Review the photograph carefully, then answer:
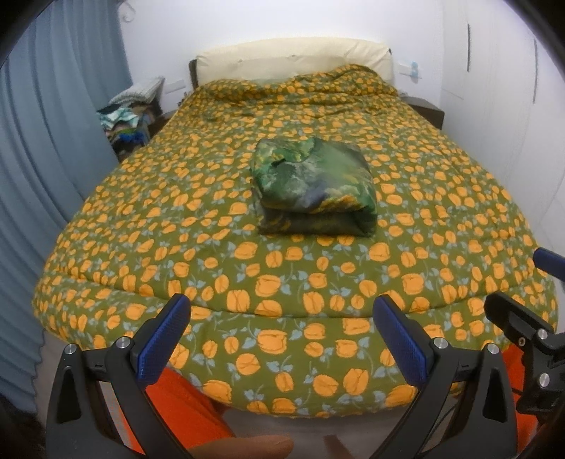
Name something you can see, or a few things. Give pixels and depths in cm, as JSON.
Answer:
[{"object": "green patterned garment", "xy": [313, 185], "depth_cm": 41.2}, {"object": "bed", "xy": [141, 226], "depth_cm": 55.3}]

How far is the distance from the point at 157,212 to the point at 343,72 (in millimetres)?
1535

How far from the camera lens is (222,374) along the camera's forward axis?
282mm

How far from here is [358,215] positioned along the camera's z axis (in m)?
0.427

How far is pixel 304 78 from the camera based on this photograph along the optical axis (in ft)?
4.070

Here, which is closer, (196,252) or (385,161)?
(196,252)

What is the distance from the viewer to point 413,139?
0.784 meters

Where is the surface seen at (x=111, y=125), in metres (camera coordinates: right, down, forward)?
(-1.466, -0.943, 1.285)

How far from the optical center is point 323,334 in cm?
32.5

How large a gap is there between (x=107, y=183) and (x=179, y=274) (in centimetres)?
77.8

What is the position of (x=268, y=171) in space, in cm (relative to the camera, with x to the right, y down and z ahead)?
(-2.4, -12.4, 41.8)

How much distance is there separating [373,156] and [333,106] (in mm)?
704

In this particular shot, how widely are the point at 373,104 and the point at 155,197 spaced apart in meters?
1.327

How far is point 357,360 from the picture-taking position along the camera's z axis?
0.279m

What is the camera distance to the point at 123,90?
1.459m

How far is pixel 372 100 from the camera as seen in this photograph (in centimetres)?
118.3

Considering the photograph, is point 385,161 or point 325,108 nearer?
point 385,161

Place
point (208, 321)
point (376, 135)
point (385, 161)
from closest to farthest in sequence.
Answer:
point (208, 321)
point (385, 161)
point (376, 135)
